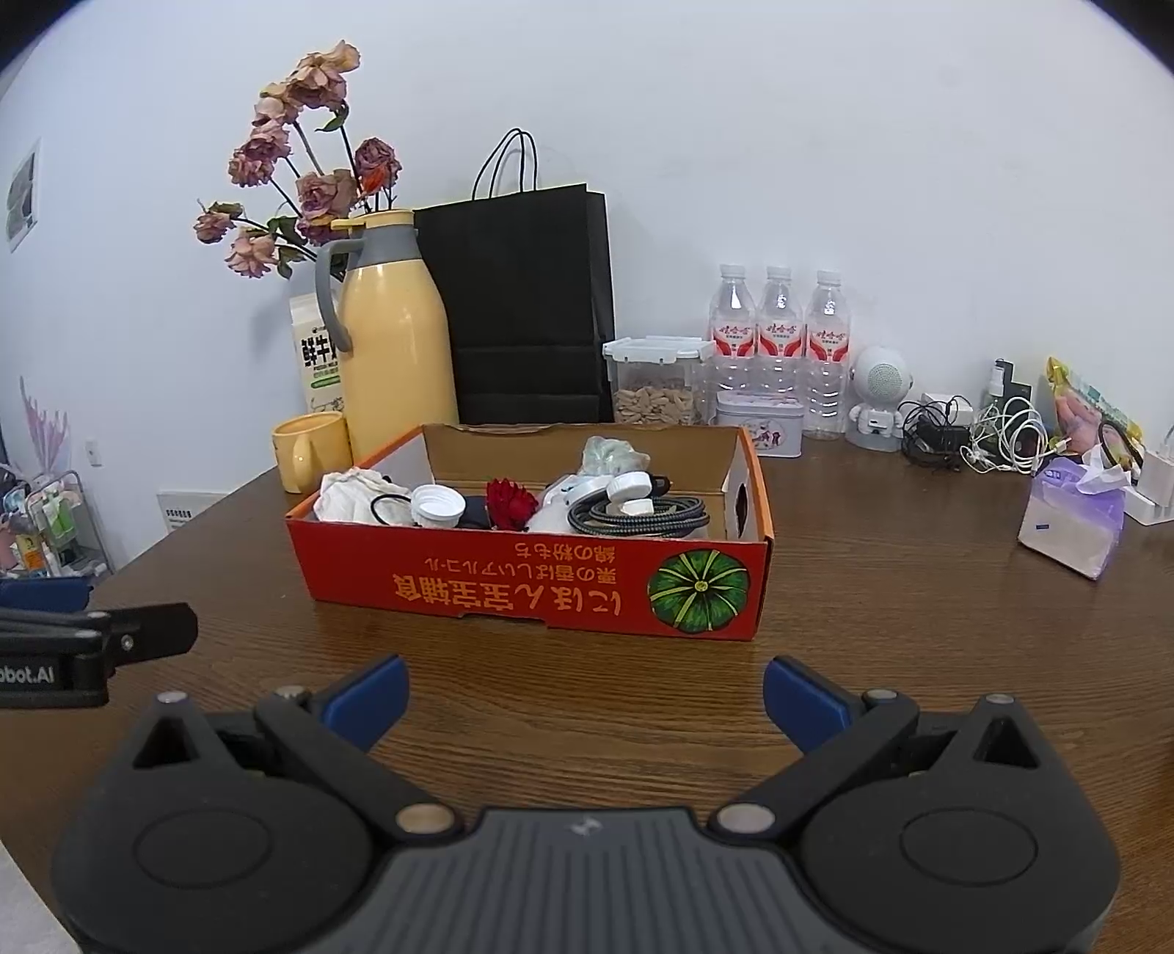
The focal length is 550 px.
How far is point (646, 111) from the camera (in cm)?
57.9
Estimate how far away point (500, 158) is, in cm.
64.7
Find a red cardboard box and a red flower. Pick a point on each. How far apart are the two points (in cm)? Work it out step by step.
Red cardboard box: at (609, 584), depth: about 32.2 cm
Red flower: at (511, 505), depth: about 41.4 cm
Difference across the image: about 8.7 cm
Depth difference = 41.4 - 32.2 = 9.2 cm
Distance = sqrt(difference across the image^2 + depth difference^2) = sqrt(8.7^2 + 9.2^2) = 12.7 cm
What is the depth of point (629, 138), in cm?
60.3
